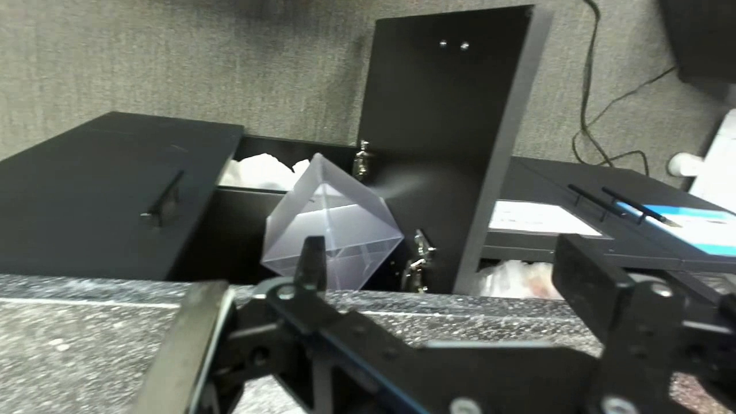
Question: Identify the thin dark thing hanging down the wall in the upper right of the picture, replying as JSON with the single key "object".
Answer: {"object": "cable"}

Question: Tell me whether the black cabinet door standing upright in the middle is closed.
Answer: No, it's open.

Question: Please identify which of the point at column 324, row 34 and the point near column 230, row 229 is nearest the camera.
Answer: the point near column 230, row 229

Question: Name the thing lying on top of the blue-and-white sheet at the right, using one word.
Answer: Pen

